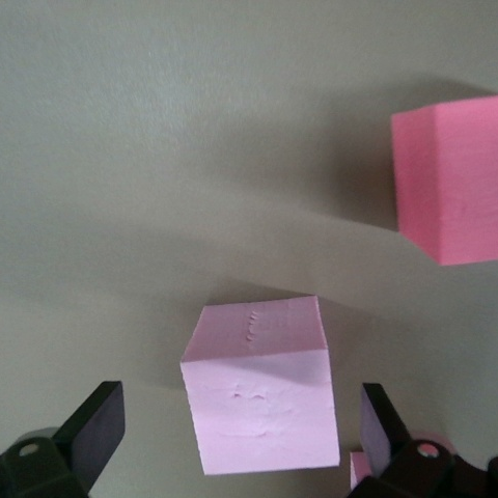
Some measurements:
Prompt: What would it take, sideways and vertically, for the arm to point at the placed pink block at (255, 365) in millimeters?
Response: 6 millimetres right, then 14 millimetres up

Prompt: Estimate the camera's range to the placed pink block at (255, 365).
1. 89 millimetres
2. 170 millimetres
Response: 2. 170 millimetres

